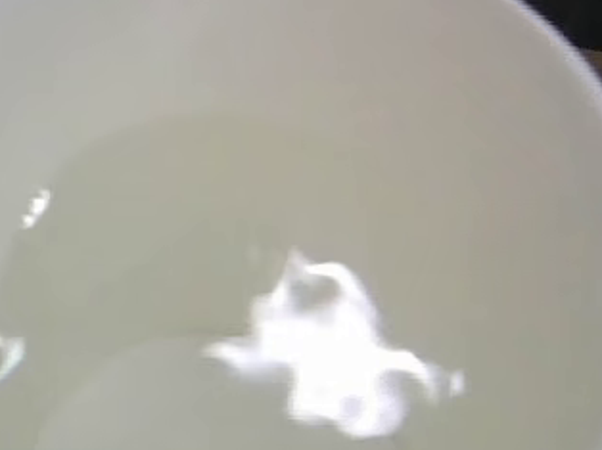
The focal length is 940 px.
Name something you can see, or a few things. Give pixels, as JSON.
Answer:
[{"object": "cup", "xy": [269, 328]}]

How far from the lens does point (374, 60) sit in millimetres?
114

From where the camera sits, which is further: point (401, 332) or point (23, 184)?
point (401, 332)

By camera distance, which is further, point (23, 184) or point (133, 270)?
point (133, 270)

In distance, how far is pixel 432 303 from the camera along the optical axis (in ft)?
0.395

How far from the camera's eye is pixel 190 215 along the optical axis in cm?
12.8

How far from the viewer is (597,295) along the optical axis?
0.095 m

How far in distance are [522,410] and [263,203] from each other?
4.8 centimetres

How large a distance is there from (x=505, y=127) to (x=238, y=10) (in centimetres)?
3.4

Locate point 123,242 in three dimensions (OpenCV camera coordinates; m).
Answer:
(-0.024, 0.002, 0.125)

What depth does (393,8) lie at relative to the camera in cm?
10.9

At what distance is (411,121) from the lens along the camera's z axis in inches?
4.57

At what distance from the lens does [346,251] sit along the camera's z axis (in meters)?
0.131

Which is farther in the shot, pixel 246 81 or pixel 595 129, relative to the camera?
pixel 246 81

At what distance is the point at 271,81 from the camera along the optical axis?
11.9cm

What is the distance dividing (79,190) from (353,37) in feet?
0.128

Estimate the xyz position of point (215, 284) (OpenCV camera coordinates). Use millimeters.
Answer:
(-12, 8, 135)
